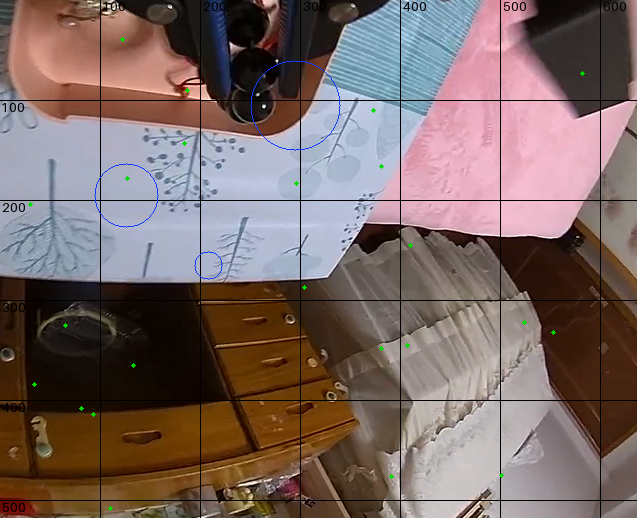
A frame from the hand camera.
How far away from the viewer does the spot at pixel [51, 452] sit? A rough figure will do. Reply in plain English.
The image puts the spot at pixel [51, 452] at a depth of 55 cm.
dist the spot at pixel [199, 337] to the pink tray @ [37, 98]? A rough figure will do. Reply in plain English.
The direct distance between the spot at pixel [199, 337] and the pink tray @ [37, 98] works out to 97 cm.
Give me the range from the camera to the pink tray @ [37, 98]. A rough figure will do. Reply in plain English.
The pink tray @ [37, 98] has a depth from the camera of 14 cm.
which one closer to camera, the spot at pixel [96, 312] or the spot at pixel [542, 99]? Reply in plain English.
Comparing the spot at pixel [96, 312] with the spot at pixel [542, 99], the nearer to the camera is the spot at pixel [542, 99].
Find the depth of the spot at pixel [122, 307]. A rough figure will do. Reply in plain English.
From the viewpoint of this photo, the spot at pixel [122, 307] is 107 cm away.
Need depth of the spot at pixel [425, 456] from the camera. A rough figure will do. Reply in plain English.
The scene depth at the spot at pixel [425, 456] is 109 cm.
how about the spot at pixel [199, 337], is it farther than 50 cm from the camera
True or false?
true
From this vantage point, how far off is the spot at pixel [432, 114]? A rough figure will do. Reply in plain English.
Looking through the camera, the spot at pixel [432, 114] is about 55 cm away.
